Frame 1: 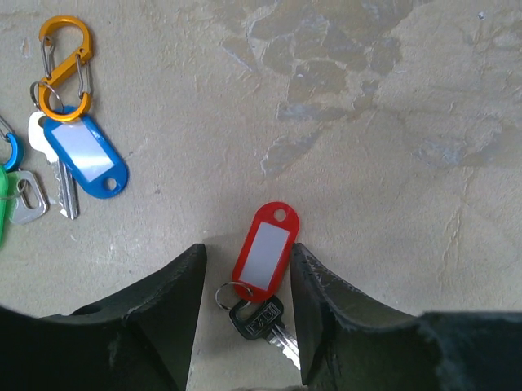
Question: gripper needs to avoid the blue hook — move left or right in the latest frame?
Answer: Right

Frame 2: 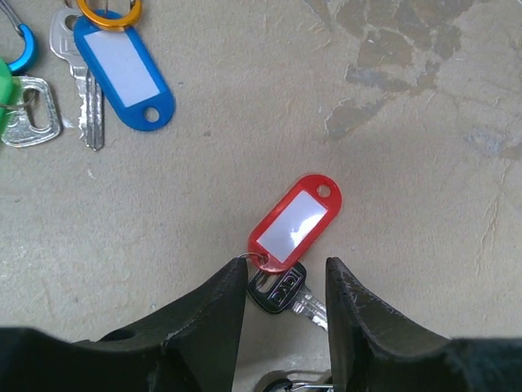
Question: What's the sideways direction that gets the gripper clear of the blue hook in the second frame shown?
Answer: Right

